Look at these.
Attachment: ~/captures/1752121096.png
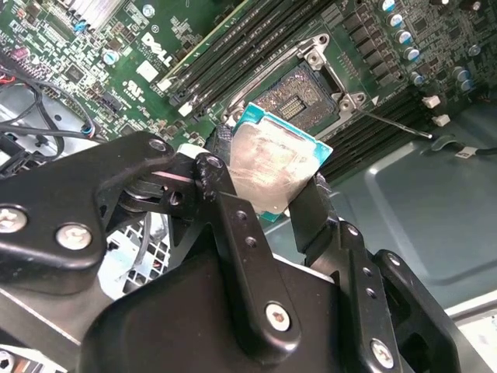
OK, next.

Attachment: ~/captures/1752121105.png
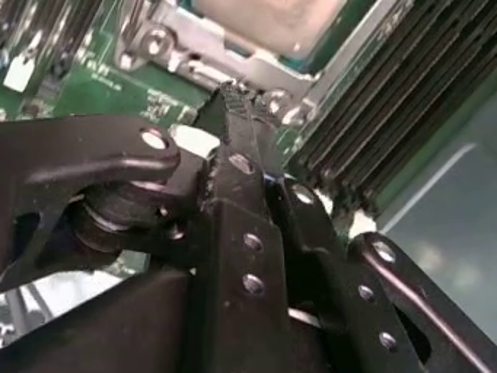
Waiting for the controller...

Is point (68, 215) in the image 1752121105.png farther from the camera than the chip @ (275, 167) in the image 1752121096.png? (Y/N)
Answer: N.
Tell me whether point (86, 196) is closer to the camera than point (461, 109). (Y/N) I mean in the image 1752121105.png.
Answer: Y.
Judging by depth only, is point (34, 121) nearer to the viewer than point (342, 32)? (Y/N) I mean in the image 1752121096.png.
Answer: N.
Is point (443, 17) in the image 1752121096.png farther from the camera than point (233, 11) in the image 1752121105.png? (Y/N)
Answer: Y.
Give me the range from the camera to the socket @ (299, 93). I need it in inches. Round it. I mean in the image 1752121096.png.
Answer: 10
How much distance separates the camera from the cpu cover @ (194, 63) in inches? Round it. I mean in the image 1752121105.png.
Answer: 7
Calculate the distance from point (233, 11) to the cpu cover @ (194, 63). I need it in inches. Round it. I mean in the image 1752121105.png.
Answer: 1
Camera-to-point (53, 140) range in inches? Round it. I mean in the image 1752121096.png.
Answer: 11
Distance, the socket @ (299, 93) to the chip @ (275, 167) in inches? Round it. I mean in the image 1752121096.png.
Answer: 5
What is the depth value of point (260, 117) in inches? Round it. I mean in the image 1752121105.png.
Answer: 6
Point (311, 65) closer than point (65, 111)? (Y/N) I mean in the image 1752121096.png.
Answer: Y.
